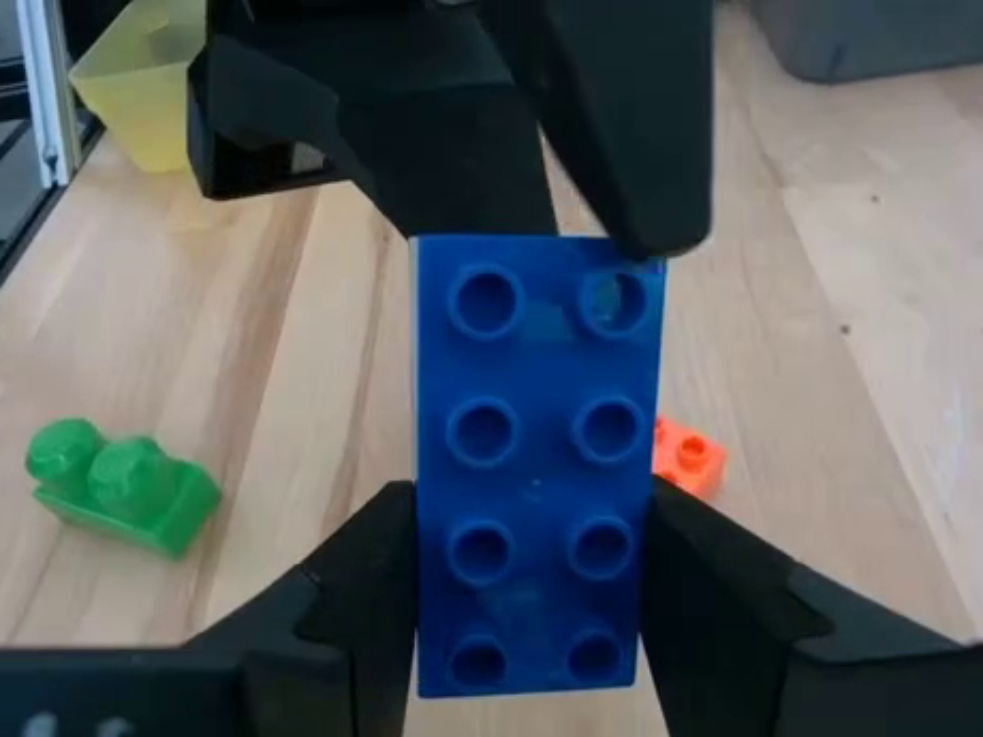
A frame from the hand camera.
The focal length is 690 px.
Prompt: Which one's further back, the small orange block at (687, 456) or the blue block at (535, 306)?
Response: the small orange block

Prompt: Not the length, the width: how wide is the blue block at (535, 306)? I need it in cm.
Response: 3 cm

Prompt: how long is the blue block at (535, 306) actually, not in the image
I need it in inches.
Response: 2 in

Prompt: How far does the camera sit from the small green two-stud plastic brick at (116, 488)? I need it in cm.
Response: 23 cm

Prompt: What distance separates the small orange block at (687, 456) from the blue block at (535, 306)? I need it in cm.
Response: 14 cm

